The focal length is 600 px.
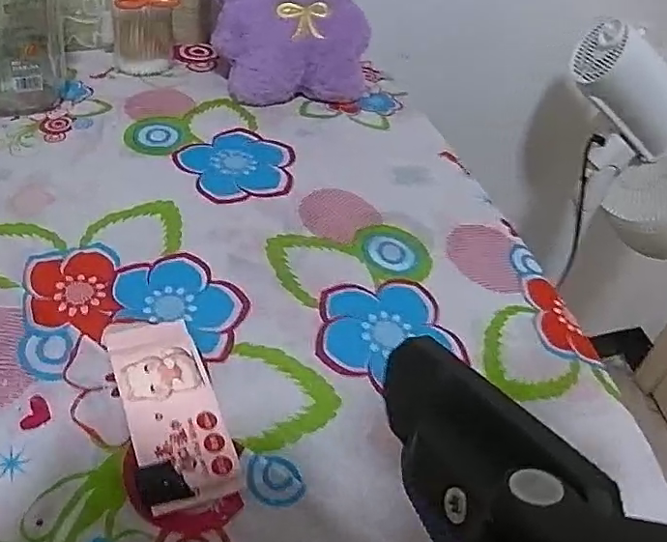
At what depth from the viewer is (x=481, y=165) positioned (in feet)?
2.623

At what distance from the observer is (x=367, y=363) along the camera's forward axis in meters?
0.289

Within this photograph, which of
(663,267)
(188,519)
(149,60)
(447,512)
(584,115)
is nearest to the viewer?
(447,512)

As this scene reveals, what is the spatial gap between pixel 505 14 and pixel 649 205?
0.276 m

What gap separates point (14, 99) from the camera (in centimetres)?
39.9

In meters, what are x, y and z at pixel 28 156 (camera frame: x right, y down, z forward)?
(-0.212, -0.081, 0.374)

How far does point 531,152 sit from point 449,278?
541 mm

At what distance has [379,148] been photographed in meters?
0.445

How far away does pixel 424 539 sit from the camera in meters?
0.225

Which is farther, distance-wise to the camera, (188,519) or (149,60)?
(149,60)

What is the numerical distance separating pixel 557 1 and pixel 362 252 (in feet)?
1.728

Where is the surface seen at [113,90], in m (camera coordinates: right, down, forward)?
(-0.181, -0.154, 0.462)

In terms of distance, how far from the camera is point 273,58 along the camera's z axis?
449 mm

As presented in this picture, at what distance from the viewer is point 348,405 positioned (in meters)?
0.269

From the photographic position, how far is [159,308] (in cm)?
29.2

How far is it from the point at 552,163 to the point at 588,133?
0.248 feet

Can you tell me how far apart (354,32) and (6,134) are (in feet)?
0.970

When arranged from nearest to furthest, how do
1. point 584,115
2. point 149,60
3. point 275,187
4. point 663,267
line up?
point 275,187 < point 149,60 < point 584,115 < point 663,267

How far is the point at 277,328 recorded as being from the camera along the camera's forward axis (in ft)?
0.968

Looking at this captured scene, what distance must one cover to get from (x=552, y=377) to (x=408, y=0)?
464mm

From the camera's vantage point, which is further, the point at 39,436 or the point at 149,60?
the point at 149,60

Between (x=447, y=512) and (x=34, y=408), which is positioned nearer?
(x=447, y=512)

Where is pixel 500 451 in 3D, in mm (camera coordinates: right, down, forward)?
(25, 25, 80)
